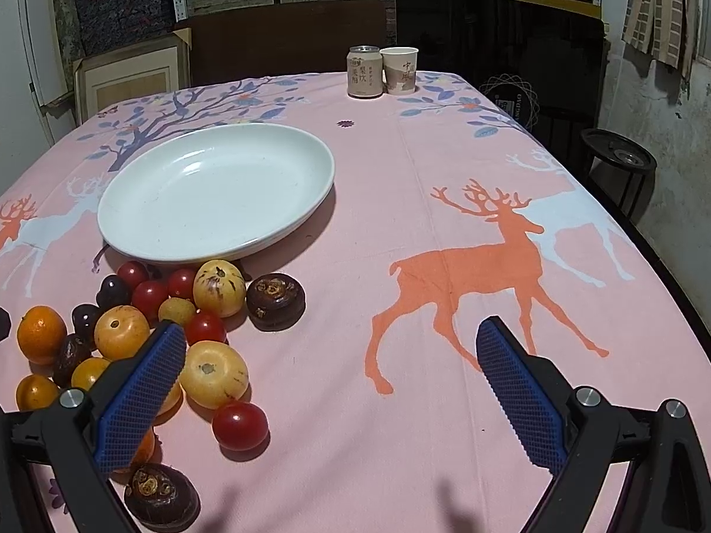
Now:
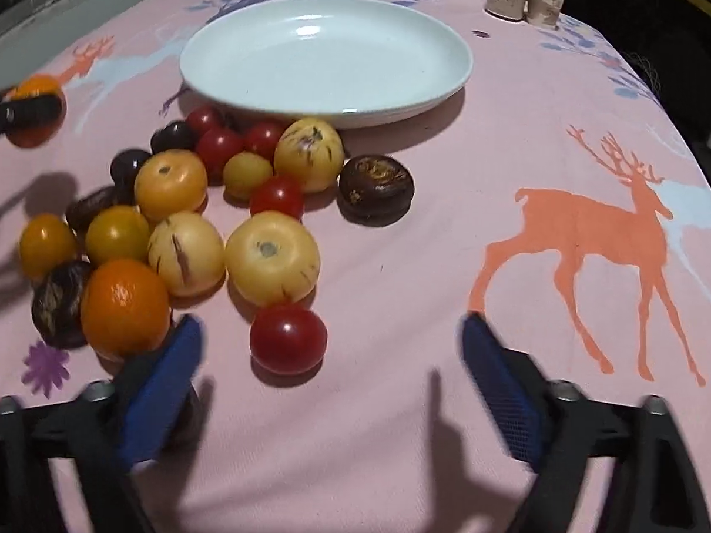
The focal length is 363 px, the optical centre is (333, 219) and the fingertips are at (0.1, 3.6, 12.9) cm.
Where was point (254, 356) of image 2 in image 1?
[220, 443]
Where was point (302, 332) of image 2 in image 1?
[248, 418]
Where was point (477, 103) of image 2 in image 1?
[348, 197]
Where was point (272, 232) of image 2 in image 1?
[207, 355]
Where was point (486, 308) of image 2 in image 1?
[379, 367]
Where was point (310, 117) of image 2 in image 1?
[212, 259]
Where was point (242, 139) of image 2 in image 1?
[166, 287]
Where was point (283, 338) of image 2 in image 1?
[236, 425]
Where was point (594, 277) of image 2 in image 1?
[471, 311]
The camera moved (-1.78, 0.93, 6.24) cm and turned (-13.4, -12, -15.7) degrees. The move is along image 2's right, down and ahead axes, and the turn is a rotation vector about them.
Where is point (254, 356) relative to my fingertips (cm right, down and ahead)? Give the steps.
In image 1: (220, 443)
Lens distortion: too large to triangulate
Depth ≈ 13.4 cm
Right of the camera ≈ -3.1 cm
Down from the camera ≈ 5.4 cm
Offset = (right, down, depth) - fingertips = (-3.1, 5.4, 13.4) - (0.1, 3.6, 12.9) = (-3.2, 1.8, 0.5) cm
Between the fingers? no
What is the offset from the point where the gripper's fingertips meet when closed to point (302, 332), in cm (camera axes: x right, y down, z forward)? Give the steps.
In image 1: (248, 418)
Lens distortion: too large to triangulate
Depth ≈ 13.1 cm
Right of the camera = (x - centre x) · depth / focal length = (302 - 333) · 13.1 / 363 = -1.1 cm
Down from the camera = (y - centre y) · depth / focal length = (332 - 219) · 13.1 / 363 = 4.1 cm
Offset = (right, down, depth) - fingertips = (-1.1, 4.1, 13.1) - (0.1, 3.6, 12.9) = (-1.2, 0.5, 0.2) cm
Between the fingers? yes
